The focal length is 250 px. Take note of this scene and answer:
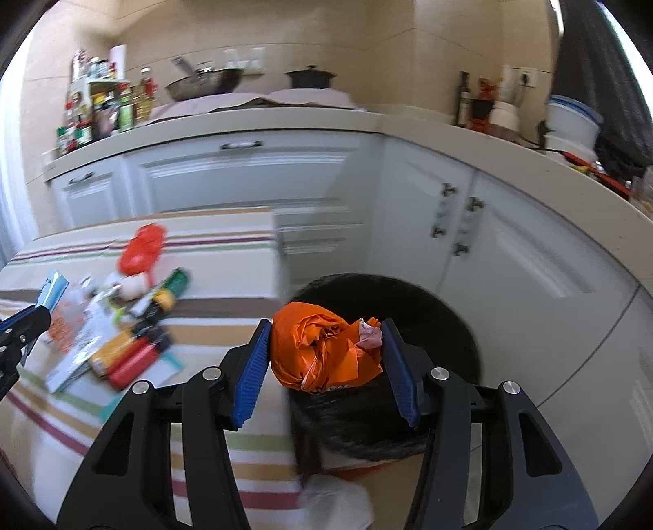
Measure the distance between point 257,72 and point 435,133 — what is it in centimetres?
93.1

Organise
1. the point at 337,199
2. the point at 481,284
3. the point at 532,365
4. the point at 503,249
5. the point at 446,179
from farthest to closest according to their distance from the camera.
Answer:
the point at 337,199
the point at 446,179
the point at 481,284
the point at 503,249
the point at 532,365

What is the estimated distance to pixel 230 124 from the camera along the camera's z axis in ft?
1.85

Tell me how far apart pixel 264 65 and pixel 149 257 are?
3.666 ft

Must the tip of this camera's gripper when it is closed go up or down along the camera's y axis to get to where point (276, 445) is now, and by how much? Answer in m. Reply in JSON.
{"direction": "down", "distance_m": 0.079}

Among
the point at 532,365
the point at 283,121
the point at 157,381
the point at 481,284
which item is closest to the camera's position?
the point at 157,381

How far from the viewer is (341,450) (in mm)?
181

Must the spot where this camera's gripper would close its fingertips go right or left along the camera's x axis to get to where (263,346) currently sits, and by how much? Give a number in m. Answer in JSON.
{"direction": "left", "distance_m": 0.028}

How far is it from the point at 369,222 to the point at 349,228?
0.07m

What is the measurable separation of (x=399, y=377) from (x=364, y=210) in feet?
2.57

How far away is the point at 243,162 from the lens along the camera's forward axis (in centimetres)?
64.8

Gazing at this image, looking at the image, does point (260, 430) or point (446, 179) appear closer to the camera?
point (260, 430)

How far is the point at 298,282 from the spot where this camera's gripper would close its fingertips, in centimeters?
82.6

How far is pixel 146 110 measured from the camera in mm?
680

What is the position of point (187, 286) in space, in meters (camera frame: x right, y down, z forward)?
(-0.153, 0.026, 0.245)

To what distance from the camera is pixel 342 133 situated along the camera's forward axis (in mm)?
659

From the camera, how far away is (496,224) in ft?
1.13

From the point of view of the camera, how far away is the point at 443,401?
0.196 ft

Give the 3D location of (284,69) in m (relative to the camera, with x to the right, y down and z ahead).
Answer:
(-0.202, -0.916, 0.914)

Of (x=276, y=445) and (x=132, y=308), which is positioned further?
(x=132, y=308)

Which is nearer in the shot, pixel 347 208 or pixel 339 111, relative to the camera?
pixel 339 111

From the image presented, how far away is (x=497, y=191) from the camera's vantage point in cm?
32.8

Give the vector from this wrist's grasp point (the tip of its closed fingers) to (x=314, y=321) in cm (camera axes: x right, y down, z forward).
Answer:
(-0.7, -1.3, -2.8)

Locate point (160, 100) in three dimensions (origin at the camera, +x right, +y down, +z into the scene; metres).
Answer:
(-0.698, -0.678, 0.709)

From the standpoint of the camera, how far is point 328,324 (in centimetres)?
10.3

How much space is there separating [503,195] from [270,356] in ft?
1.31

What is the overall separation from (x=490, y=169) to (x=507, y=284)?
0.603ft
